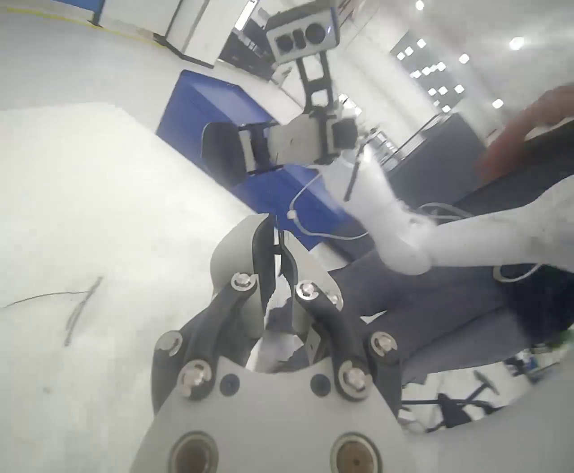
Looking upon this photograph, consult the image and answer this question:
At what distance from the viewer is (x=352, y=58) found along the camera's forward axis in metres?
5.23

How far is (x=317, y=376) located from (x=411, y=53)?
7.30 metres

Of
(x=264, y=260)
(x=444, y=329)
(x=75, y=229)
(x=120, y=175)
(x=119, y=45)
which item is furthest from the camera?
(x=119, y=45)

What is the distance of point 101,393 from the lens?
0.20m

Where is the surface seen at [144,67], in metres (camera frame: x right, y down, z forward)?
(-1.608, -2.018, 2.408)

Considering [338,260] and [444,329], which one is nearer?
[444,329]

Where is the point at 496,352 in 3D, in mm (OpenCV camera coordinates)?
(491, 263, 442)

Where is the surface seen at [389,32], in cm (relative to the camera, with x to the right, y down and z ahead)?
(268.9, -493.2, 480.7)

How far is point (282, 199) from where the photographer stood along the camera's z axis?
0.66m

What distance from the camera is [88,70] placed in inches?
66.43

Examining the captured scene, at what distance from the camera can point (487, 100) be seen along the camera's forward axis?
469.7 cm

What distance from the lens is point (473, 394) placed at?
1.17m

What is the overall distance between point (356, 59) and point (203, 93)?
258.41 inches

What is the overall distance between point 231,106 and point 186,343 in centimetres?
77.9

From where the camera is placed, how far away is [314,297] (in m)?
0.09

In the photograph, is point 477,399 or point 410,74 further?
point 410,74

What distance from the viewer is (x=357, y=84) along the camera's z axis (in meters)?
5.43

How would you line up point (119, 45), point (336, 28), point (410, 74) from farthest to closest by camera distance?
point (410, 74) → point (119, 45) → point (336, 28)

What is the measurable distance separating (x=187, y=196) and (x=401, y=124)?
6758 millimetres

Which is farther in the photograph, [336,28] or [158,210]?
[158,210]

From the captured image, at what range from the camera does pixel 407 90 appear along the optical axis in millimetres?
5186

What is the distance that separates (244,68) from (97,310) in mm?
6279

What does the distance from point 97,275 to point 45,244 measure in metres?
0.07
